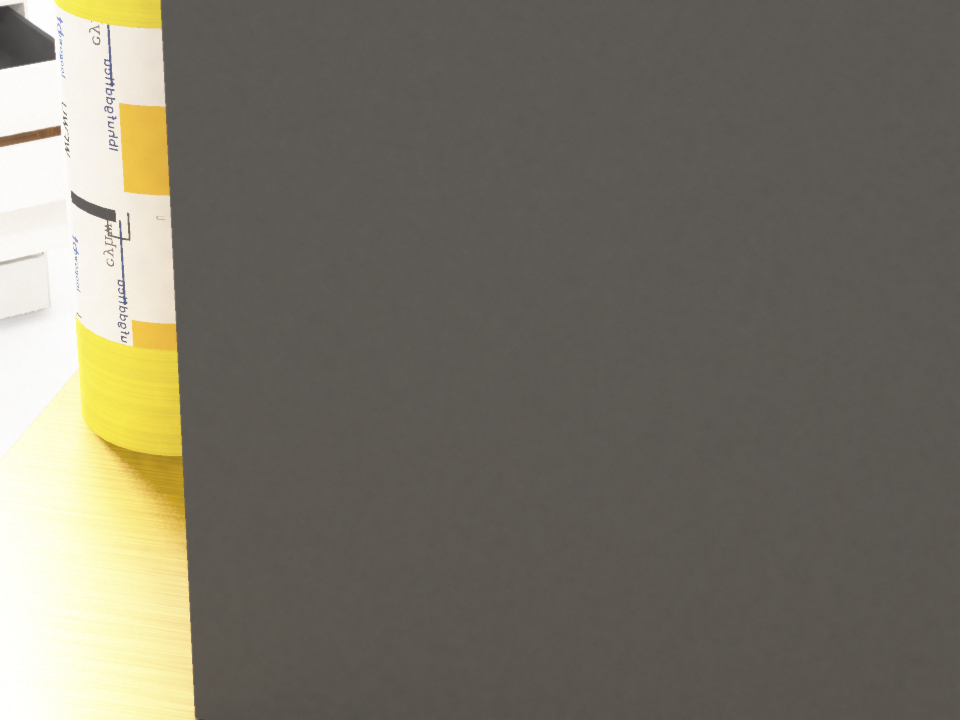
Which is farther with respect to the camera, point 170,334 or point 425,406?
point 170,334

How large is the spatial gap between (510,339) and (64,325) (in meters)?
2.341

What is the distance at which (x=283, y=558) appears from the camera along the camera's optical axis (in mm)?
565

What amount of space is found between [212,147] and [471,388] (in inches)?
3.39

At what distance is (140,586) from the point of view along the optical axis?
65.4 cm

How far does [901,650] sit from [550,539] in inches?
3.61

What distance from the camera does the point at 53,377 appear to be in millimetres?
2667

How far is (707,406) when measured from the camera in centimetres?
51.7

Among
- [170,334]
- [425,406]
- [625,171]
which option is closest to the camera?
[625,171]

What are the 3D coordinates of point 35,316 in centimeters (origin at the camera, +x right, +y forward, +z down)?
(-58.2, 281.9, -5.7)

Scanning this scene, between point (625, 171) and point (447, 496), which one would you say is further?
point (447, 496)

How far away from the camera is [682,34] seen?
0.478m

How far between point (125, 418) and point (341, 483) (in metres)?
0.192

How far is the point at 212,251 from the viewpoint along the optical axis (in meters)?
0.529

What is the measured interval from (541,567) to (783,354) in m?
0.088

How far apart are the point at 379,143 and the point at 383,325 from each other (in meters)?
0.048

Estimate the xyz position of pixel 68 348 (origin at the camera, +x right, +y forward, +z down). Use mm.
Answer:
(-524, 2738, -15)

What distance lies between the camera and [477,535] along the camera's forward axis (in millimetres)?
548

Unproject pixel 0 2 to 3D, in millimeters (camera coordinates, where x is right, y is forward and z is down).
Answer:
(-587, 2634, -438)

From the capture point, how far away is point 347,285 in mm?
524

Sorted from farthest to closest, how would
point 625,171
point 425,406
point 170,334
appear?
point 170,334, point 425,406, point 625,171

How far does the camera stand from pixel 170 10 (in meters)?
0.502
